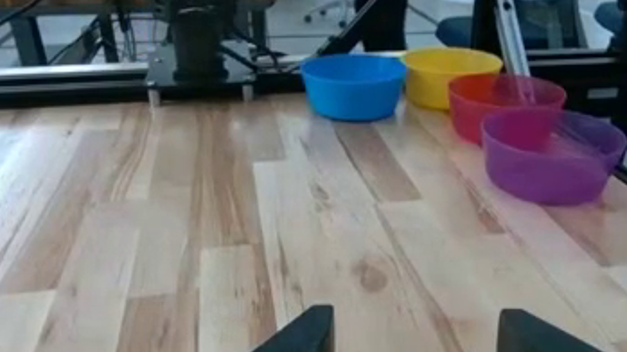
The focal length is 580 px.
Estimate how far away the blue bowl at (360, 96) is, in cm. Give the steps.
True size: about 10.6 cm
Opposite edges: (306, 88), (401, 88)
Size in the image = 401 - 306 = 95 px
Distance = focal length * true size / size in the image = 580 * 10.6 / 95 = 64.7 cm
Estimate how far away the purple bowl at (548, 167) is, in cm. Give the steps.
True size: about 10.7 cm
Opposite edges: (485, 156), (622, 156)
Size in the image = 622 - 485 = 137 px
Distance = focal length * true size / size in the image = 580 * 10.7 / 137 = 45.3 cm
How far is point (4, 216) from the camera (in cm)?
45.0
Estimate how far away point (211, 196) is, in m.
0.483
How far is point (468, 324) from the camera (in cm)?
34.5
